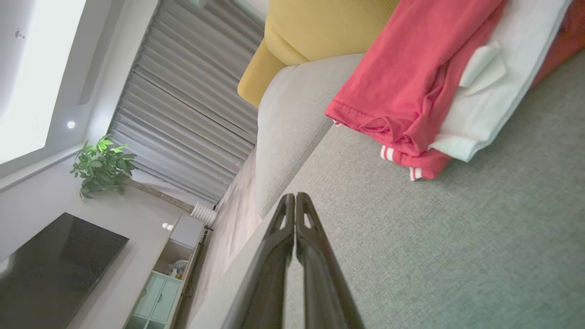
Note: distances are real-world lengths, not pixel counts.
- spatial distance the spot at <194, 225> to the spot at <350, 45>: 2.89 m
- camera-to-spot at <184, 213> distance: 3.07 m
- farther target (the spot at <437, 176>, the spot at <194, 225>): the spot at <194, 225>
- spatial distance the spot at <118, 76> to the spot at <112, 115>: 0.57 m
